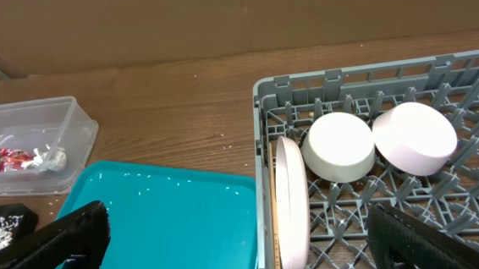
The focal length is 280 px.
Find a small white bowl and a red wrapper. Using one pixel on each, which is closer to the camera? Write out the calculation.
Small white bowl: pixel (412, 129), depth ≈ 40.8 cm
Red wrapper: pixel (13, 156), depth ≈ 63.8 cm
Compare the depths: 40.8 < 63.8
Closer: small white bowl
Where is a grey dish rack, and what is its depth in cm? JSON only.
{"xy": [457, 200], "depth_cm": 42.3}
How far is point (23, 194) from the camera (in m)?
0.606
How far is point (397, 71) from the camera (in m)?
0.508
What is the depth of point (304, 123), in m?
0.555
